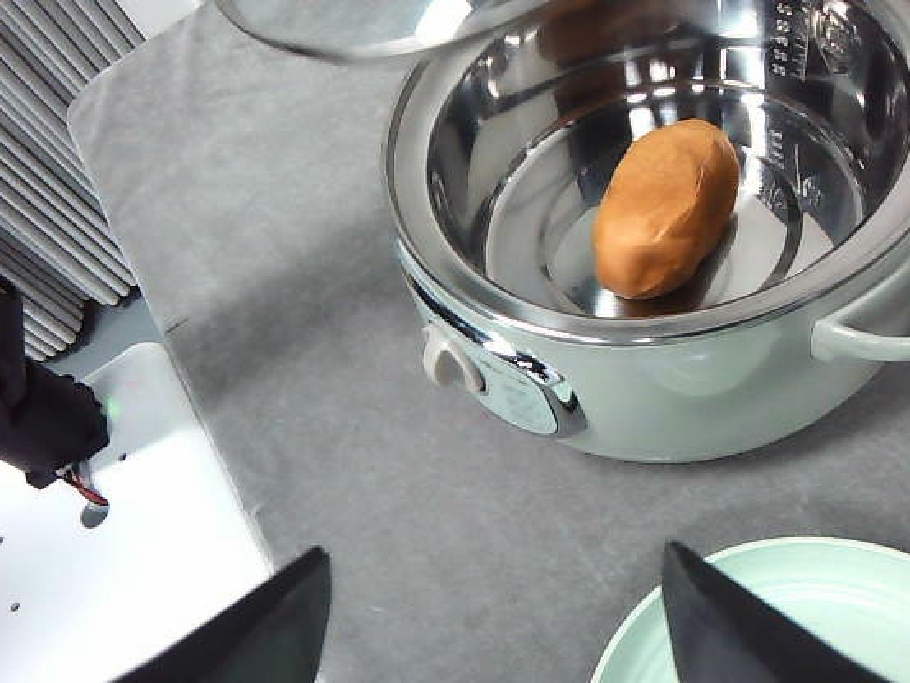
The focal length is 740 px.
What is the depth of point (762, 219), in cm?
38.3
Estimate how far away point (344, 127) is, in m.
0.562
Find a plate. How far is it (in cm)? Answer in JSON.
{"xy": [891, 608], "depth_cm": 31.8}
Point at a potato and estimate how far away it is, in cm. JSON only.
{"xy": [664, 214], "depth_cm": 32.7}
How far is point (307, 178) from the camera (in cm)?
54.9
